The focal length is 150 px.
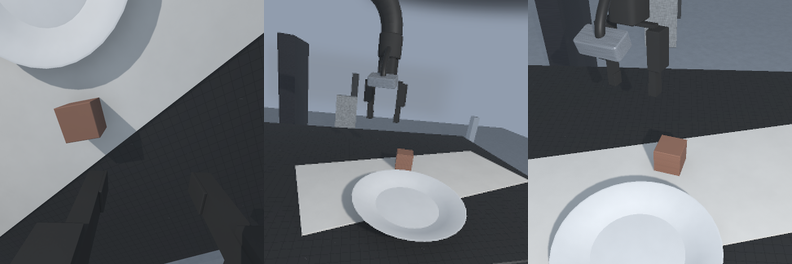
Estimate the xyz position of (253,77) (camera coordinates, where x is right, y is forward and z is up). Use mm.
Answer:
(167, 208, 76)

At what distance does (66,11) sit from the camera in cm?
18.4

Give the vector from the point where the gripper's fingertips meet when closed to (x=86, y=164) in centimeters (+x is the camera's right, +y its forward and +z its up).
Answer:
(-9.2, 13.7, -1.7)

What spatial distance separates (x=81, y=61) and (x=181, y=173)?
0.237m

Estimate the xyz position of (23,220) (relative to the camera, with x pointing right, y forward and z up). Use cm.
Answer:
(-22.6, 31.4, -18.4)

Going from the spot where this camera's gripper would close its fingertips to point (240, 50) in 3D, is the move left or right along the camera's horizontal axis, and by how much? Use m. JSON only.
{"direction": "right", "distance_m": 0.127}

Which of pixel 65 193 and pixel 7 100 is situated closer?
pixel 7 100

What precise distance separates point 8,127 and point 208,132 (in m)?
0.319

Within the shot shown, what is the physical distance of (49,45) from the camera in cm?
19.0

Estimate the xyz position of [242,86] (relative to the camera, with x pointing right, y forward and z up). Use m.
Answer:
(0.156, 0.213, 0.064)

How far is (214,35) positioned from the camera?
19.1 centimetres

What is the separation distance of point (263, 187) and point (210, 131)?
0.497 ft

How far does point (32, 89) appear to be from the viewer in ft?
0.724

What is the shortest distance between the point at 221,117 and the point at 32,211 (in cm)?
38.6

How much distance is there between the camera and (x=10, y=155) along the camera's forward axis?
26.0 centimetres

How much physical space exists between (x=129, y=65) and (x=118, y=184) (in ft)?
0.661

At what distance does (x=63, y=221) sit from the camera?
1.021ft

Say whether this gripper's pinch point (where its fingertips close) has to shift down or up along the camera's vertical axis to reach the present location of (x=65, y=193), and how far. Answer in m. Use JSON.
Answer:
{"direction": "down", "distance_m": 0.076}

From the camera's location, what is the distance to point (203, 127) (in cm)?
23.5

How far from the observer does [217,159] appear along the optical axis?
9.92 inches

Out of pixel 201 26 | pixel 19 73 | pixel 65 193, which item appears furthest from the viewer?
pixel 65 193

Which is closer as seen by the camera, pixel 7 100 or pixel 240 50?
pixel 240 50

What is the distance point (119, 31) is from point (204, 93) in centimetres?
14.3

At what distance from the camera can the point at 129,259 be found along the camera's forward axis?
345 mm

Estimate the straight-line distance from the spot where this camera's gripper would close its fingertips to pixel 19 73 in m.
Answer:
0.232

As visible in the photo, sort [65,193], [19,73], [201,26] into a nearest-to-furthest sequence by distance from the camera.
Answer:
1. [201,26]
2. [19,73]
3. [65,193]
